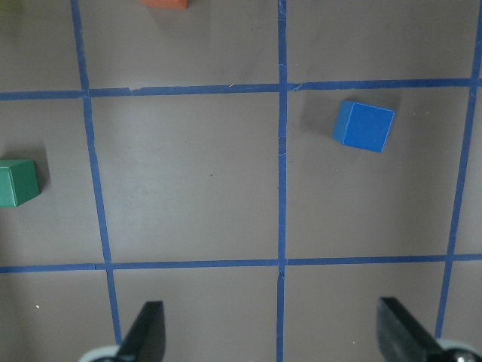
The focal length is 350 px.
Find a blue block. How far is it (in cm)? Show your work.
Pixel: (364, 124)
Opposite edges: (336, 120), (389, 132)
Apparent size = √((389 - 336)² + (132 - 120)²) = 54 px
Real size ≈ 6.3 cm
Depth = focal length · real size / apparent size = 350 · 6.3 / 54 = 40.8 cm
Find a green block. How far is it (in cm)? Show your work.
Pixel: (19, 185)
Opposite edges: (19, 160), (19, 204)
Apparent size = 204 - 160 = 44 px
Real size ≈ 5.6 cm
Depth = focal length · real size / apparent size = 350 · 5.6 / 44 = 44.5 cm
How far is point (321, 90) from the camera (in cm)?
43.5
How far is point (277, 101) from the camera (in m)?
0.44
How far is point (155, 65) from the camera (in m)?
0.43
